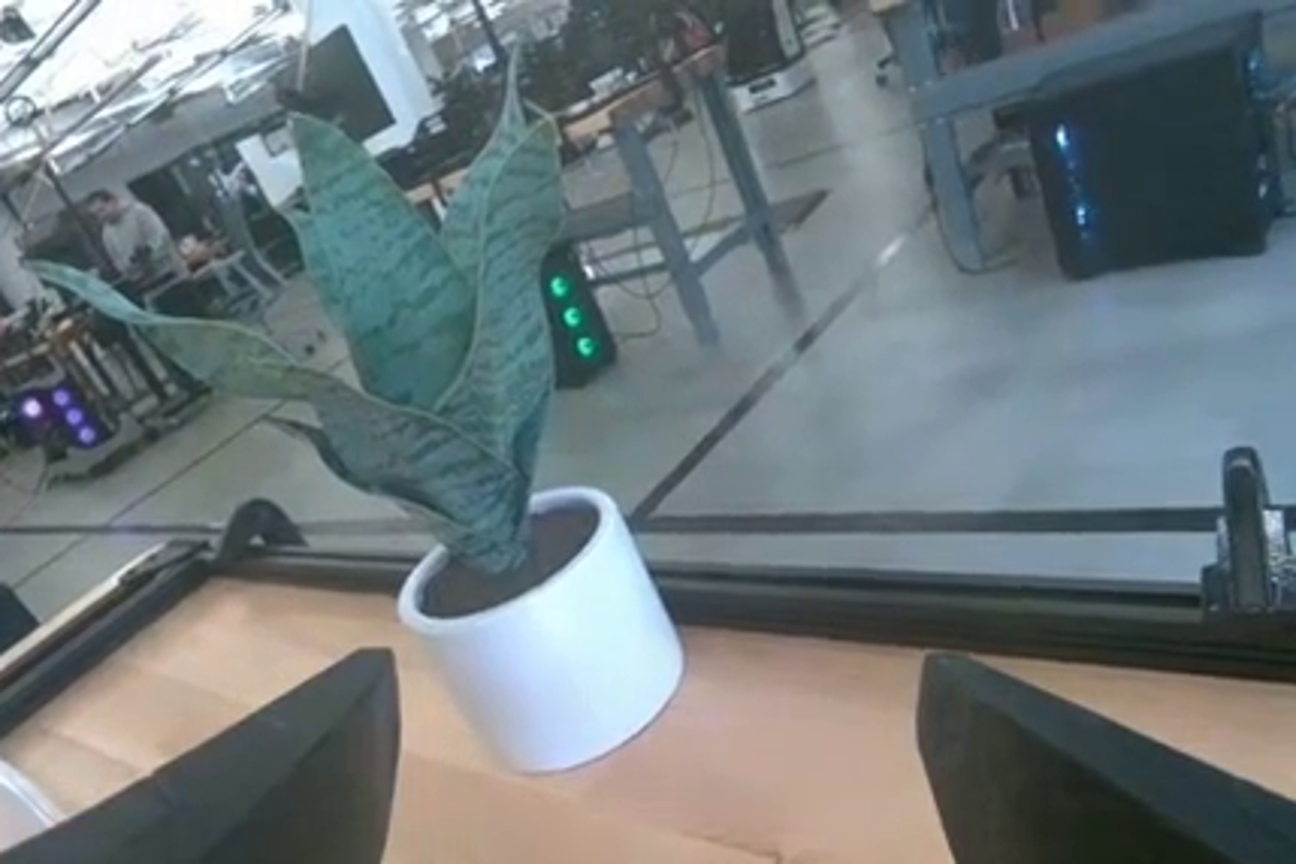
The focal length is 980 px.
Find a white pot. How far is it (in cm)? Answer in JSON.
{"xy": [539, 632], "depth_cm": 35.1}
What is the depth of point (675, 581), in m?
0.436
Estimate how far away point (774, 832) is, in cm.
30.5
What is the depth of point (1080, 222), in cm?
267.8
